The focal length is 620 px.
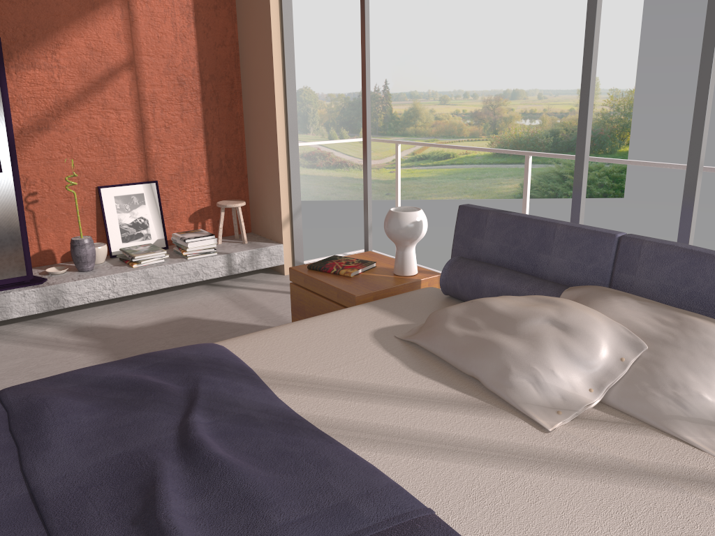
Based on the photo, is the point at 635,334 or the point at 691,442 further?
the point at 635,334

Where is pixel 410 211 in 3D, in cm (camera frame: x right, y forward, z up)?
(28, 323, 29)

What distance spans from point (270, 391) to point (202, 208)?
140 inches

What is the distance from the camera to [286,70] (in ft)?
15.7

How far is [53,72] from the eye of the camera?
440 centimetres

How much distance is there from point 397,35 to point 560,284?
1967 cm

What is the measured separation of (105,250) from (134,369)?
2825 millimetres

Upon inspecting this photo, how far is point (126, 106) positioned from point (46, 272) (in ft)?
4.54

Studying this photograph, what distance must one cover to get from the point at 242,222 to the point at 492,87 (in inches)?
689

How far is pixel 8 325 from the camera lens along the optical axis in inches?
165

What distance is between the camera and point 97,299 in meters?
4.35

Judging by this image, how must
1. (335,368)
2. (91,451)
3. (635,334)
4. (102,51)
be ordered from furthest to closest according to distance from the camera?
(102,51), (335,368), (635,334), (91,451)

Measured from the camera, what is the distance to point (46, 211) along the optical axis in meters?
4.56

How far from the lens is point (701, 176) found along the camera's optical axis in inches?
98.1

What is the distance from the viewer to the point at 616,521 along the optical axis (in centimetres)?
137

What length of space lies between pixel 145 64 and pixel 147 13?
0.37m

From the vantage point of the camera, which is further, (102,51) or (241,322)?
(102,51)

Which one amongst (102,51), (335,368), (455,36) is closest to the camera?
(335,368)

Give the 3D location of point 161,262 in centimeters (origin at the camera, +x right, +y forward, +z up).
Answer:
(-147, 465, 4)

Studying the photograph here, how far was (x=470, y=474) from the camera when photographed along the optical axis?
1.54 meters

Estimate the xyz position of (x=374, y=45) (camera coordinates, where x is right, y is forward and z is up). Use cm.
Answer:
(57, 2063, 743)

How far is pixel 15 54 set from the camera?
424 centimetres

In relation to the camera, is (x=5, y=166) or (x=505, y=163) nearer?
(x=5, y=166)
